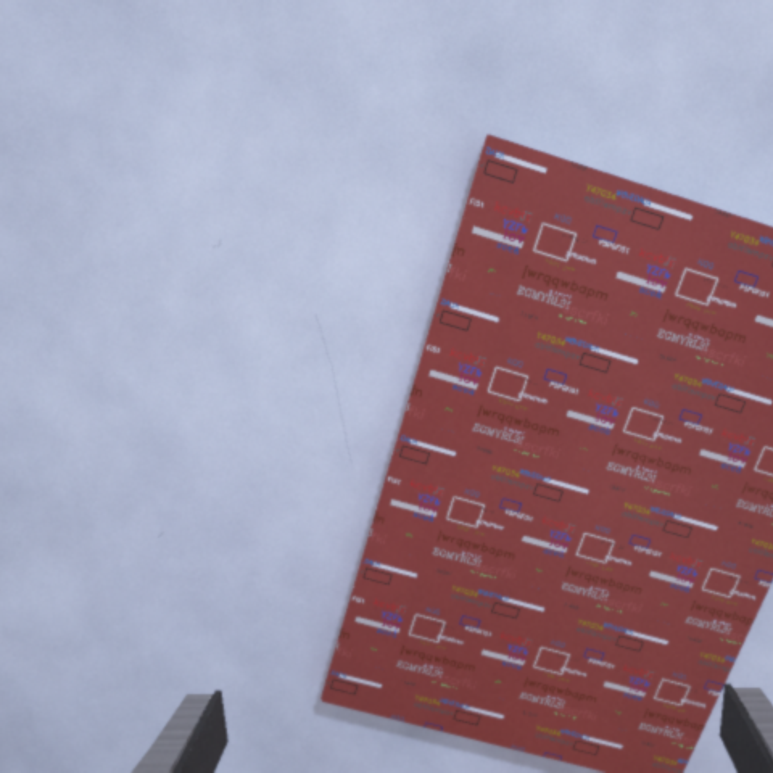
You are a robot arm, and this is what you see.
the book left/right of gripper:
Right
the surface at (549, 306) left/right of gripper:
Right
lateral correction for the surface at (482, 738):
Right 0.6 centimetres
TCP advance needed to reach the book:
11.4 centimetres
